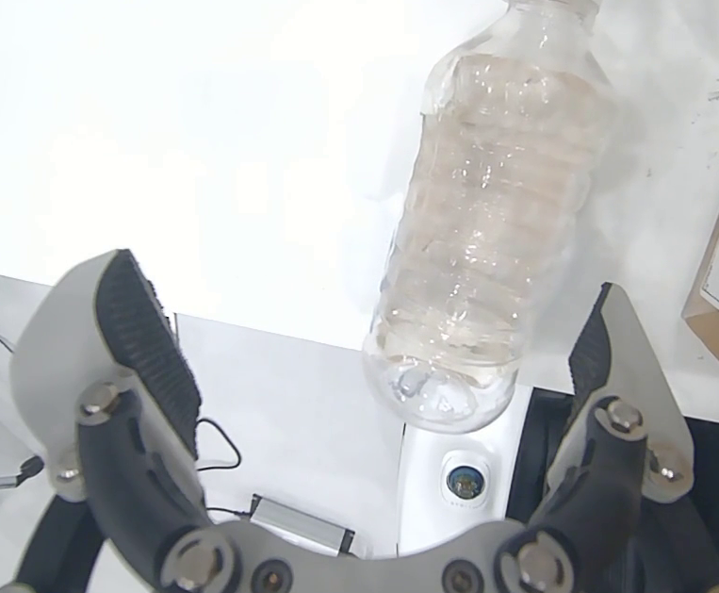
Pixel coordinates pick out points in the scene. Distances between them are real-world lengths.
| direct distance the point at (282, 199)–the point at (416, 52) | 9.4 cm. |
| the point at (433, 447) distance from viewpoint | 61.1 cm. |
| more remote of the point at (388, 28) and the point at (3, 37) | The point at (3, 37). |
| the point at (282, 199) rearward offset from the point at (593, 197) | 3.5 cm. |
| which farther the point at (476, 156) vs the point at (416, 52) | The point at (416, 52). |
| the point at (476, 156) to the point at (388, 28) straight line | 8.2 cm. |
